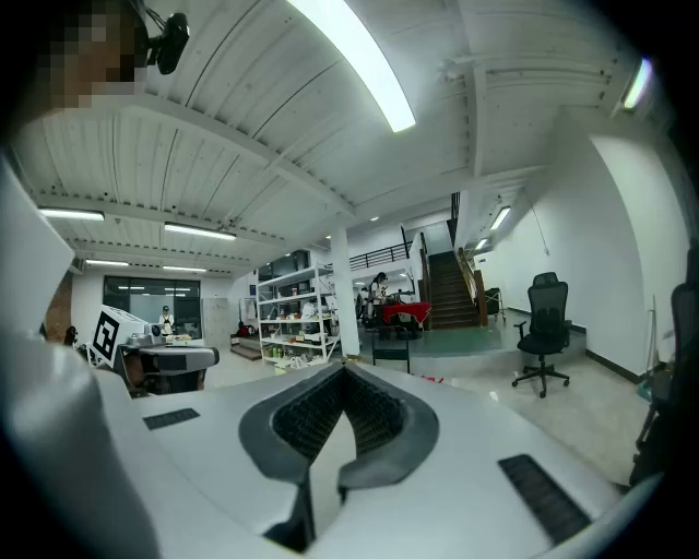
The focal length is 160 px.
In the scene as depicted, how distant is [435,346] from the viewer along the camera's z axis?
258.9 centimetres

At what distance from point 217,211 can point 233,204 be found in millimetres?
361

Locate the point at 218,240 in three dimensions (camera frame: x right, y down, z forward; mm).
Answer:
(-2941, -1005, 3242)

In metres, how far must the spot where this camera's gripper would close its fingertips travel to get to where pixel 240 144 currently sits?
1.980

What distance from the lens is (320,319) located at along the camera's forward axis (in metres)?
2.513

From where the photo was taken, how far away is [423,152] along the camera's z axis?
1.607m

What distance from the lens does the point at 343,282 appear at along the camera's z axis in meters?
2.891

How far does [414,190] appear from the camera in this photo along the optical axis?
2.249 metres

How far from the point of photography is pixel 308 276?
309.2cm

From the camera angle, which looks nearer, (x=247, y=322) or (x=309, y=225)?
(x=309, y=225)

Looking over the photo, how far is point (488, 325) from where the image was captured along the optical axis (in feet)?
9.686

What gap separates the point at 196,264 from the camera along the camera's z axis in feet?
13.338

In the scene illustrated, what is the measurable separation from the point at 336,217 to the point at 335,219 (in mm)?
47

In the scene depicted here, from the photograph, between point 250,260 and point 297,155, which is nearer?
point 297,155

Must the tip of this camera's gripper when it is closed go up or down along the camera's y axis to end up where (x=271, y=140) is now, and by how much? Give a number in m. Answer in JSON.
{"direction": "up", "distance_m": 1.534}

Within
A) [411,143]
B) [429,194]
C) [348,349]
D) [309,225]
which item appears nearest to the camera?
[411,143]

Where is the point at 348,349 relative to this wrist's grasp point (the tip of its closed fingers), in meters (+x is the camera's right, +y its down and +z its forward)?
(0.071, 1.090, 2.624)

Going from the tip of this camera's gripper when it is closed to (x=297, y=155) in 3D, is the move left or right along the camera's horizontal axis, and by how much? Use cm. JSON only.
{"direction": "left", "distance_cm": 53.5}

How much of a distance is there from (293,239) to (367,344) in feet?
9.584

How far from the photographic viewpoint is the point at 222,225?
2.243m

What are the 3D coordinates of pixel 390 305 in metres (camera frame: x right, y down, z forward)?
(1.059, 0.504, 3.770)

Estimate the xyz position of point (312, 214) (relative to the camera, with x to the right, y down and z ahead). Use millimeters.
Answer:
(-602, -1291, 2913)

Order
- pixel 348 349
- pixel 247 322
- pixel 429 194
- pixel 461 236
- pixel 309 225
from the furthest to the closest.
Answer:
pixel 247 322 > pixel 461 236 > pixel 309 225 > pixel 348 349 > pixel 429 194

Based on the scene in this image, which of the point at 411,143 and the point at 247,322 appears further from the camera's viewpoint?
the point at 247,322

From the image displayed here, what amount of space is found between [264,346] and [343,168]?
3891 millimetres

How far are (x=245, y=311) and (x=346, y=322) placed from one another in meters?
5.259

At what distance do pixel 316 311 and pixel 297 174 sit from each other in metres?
2.052
